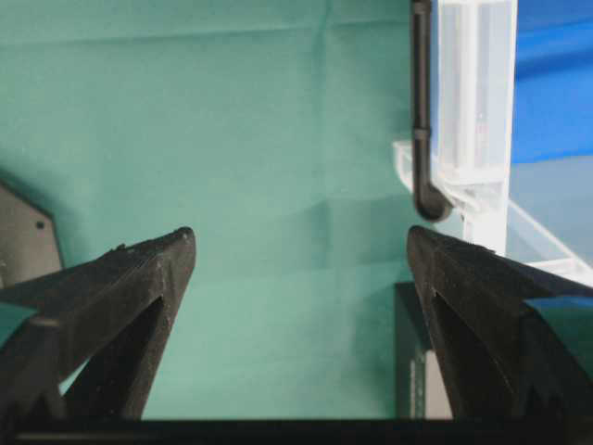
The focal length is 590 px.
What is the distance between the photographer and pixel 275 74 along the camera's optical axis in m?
0.376

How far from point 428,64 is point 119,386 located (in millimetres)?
219

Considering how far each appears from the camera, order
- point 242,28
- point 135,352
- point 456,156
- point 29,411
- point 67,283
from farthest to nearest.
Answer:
point 242,28 → point 456,156 → point 135,352 → point 67,283 → point 29,411

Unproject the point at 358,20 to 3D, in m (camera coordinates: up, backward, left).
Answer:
(0.123, -0.369, -0.045)

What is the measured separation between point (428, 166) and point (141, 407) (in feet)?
0.699

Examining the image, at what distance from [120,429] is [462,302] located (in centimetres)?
7.4

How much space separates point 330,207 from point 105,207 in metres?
0.154

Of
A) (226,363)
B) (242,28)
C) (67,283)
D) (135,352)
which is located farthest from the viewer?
(226,363)

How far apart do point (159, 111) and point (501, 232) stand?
0.749 feet

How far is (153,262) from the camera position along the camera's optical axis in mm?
132

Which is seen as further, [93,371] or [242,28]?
[242,28]

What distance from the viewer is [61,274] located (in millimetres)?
119

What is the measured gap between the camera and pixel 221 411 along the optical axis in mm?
466

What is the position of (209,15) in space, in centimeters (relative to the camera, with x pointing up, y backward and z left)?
(12.4, -36.1, 4.7)

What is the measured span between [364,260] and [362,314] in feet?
0.149

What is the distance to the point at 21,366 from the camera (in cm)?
9.0

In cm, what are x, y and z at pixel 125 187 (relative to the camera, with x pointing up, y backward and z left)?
(2.0, -39.5, 10.8)

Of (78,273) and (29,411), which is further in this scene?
(78,273)

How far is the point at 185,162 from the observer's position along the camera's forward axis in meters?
0.392

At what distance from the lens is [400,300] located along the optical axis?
0.424 m

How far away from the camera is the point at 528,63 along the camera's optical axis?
0.379 metres

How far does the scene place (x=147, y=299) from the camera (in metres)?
0.131

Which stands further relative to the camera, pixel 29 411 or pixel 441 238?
pixel 441 238
